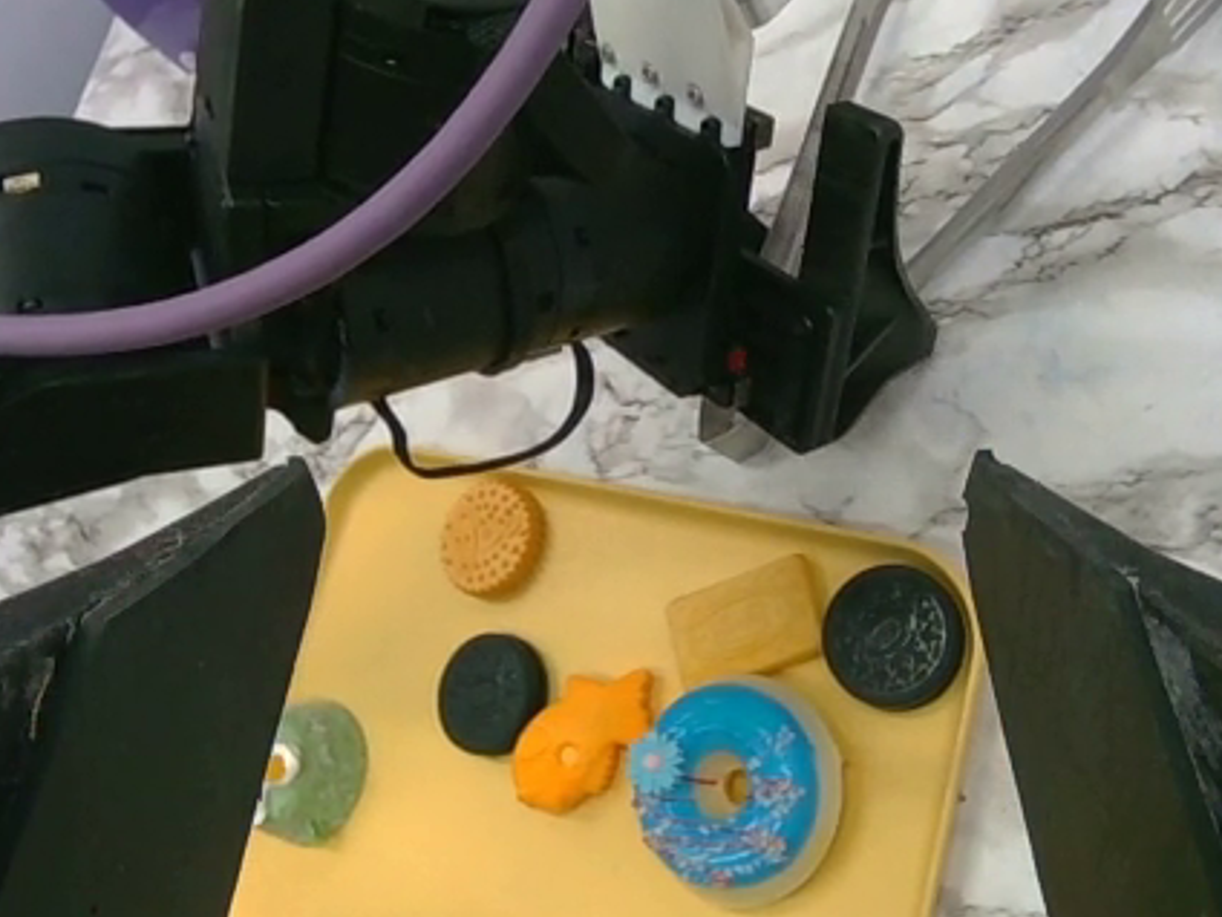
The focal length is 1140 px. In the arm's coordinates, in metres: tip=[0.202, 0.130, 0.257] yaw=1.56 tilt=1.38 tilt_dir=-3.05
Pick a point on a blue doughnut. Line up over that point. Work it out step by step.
Blue doughnut: pixel (750, 843)
Spot straight below the gripper: (1062, 736)
Gap right in the picture ≈ -0.090 m
Gap up in the picture ≈ -0.027 m
Picture right, in the arm's axes = (cos(yaw), sin(yaw)) = (cos(1.56), sin(1.56)) = (0.011, 1.000)
Picture up, in the arm's axes = (-sin(yaw), cos(yaw)) = (-1.000, 0.011)
Move = gap right * picture right + gap up * picture up = -0.090 * (0.011, 1.000) + (-0.027) * (-1.000, 0.011) = (0.026, -0.090) m
New position = tip + move = (0.202, 0.130) + (0.026, -0.090) = (0.228, 0.040) m
Distance to move = sqrt(0.026^2 + (-0.090)^2) = 0.094 m
Lined up already (within 0.02 m)? 0.094 >= 0.02, so no
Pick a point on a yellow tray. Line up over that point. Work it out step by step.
Yellow tray: pixel (462, 909)
Spot straight below the gripper: (1062, 736)
Gap right in the picture ≈ -0.224 m
Gap up in the picture ≈ -0.042 m
Picture right, in the arm's axes = (cos(yaw), sin(yaw)) = (cos(1.56), sin(1.56)) = (0.011, 1.000)
Picture up, in the arm's axes = (-sin(yaw), cos(yaw)) = (-1.000, 0.011)
Move = gap right * picture right + gap up * picture up = -0.224 * (0.011, 1.000) + (-0.042) * (-1.000, 0.011) = (0.040, -0.224) m
New position = tip + move = (0.202, 0.130) + (0.040, -0.224) = (0.242, -0.094) m
Distance to move = sqrt(0.040^2 + (-0.224)^2) = 0.228 m
Lined up already (within 0.02 m)? 0.228 >= 0.02, so no
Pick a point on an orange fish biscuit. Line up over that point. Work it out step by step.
Orange fish biscuit: pixel (566, 759)
Spot straight below the gripper: (1062, 736)
Gap right in the picture ≈ -0.169 m
Gap up in the picture ≈ 0.005 m (as if seen from straight overhead; perspective puts the point's pixel below the landing spot)
Picture right, in the arm's axes = (cos(yaw), sin(yaw)) = (cos(1.56), sin(1.56)) = (0.011, 1.000)
Picture up, in the arm's axes = (-sin(yaw), cos(yaw)) = (-1.000, 0.011)
Move = gap right * picture right + gap up * picture up = -0.169 * (0.011, 1.000) + 0.005 * (-1.000, 0.011) = (-0.007, -0.169) m
New position = tip + move = (0.202, 0.130) + (-0.007, -0.169) = (0.195, -0.039) m
Distance to move = sqrt((-0.007)^2 + (-0.169)^2) = 0.169 m
Lined up already (within 0.02 m)? 0.169 >= 0.02, so no
